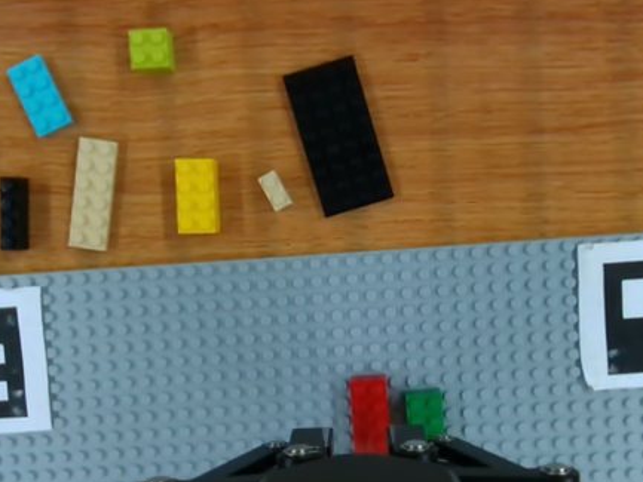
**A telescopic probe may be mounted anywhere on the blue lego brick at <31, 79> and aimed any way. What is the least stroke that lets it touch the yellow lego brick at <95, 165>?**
0.9 centimetres

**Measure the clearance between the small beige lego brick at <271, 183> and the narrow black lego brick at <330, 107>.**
1.2 centimetres

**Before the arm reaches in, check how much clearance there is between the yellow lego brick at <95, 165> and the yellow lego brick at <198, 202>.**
2.7 centimetres

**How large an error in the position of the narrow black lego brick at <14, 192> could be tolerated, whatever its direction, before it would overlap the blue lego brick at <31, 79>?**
1.9 centimetres

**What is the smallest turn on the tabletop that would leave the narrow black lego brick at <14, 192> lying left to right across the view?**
88°

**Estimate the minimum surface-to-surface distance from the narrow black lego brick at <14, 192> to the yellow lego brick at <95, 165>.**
1.8 centimetres

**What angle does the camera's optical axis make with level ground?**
85°

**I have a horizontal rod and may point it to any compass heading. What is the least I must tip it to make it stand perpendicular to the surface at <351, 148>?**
88°

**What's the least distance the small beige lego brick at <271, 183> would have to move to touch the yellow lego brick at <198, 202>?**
1.9 centimetres

